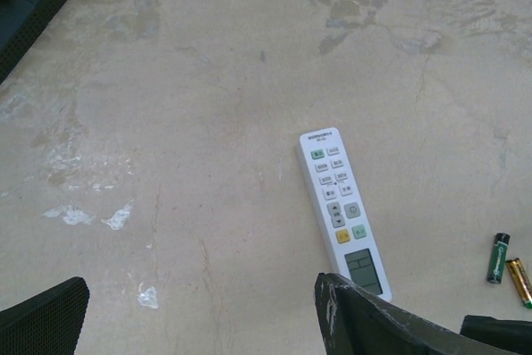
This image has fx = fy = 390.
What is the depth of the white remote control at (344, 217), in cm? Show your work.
Physical span ≈ 3.8 cm
Edges: (320, 225), (364, 211)
Span in pixels = √((364 − 320)² + (225 − 211)²) = 46 px
Distance = focal length × physical span / span in pixels = 390 × 3.8 / 46 = 32.2 cm
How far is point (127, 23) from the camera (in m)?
0.34
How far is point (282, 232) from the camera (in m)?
0.32
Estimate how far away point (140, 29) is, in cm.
34.5
